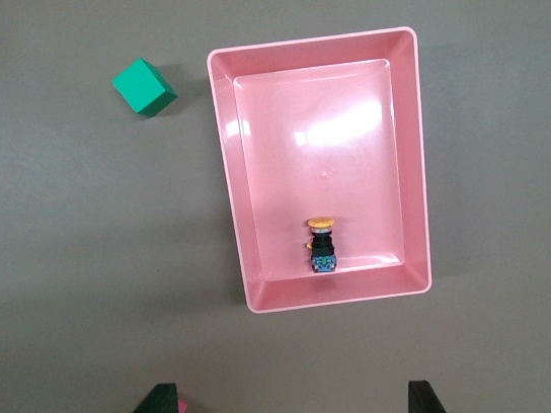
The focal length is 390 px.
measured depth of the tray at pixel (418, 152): 48 cm
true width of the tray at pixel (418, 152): 25 cm
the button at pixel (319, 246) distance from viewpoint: 56 cm
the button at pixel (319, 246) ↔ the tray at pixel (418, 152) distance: 19 cm
